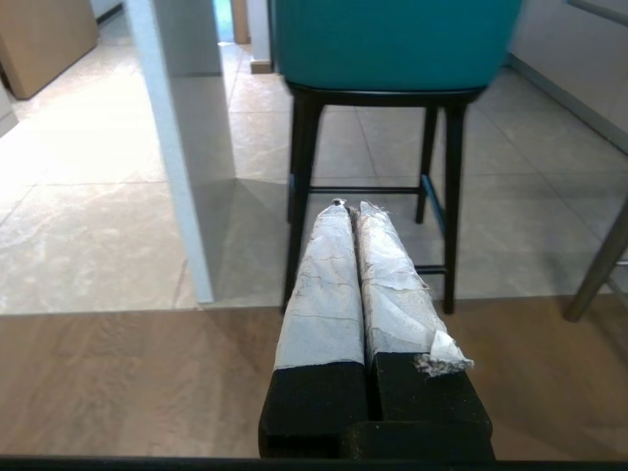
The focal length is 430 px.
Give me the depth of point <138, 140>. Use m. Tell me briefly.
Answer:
1.8 meters from the camera.
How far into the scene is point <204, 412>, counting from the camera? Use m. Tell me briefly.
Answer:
It's 0.8 meters away.
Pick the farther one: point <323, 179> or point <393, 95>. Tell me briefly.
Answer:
Looks like point <323, 179>.
